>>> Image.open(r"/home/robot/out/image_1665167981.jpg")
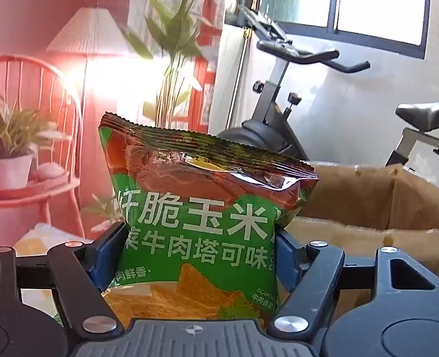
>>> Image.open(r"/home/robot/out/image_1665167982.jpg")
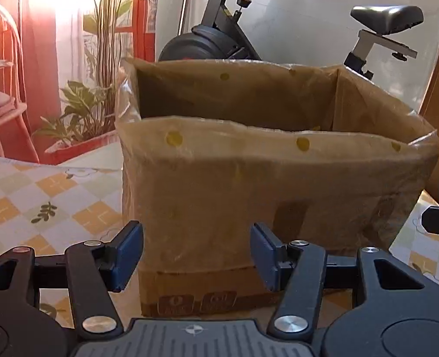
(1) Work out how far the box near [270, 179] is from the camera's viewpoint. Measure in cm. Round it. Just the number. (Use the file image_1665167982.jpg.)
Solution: 23
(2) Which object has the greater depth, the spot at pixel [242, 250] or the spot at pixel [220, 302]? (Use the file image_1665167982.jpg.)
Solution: spot at pixel [220, 302]
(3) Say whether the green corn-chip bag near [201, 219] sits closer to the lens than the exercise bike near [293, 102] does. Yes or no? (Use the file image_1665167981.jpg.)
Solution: yes
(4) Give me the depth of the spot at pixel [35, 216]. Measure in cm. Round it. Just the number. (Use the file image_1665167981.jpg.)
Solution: 78
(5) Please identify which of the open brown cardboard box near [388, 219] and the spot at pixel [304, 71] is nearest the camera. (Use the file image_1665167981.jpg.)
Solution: open brown cardboard box near [388, 219]
